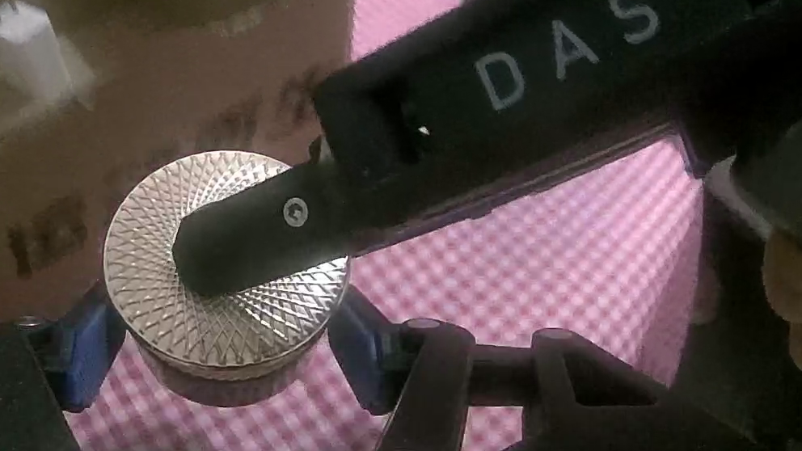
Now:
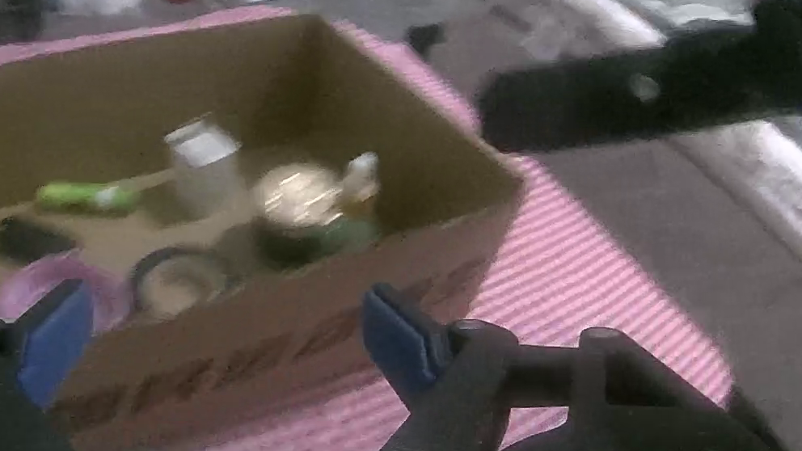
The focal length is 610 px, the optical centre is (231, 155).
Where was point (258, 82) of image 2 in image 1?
out of view
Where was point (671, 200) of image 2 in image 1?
out of view
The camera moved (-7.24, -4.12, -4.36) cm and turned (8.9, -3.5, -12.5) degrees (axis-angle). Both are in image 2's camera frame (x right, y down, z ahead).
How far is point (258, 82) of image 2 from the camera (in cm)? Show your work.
In image 1: out of view, so can't triangulate
Depth ≈ 43.9 cm
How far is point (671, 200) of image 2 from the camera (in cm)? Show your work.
In image 1: out of view, so can't triangulate
Depth ≈ 56.0 cm
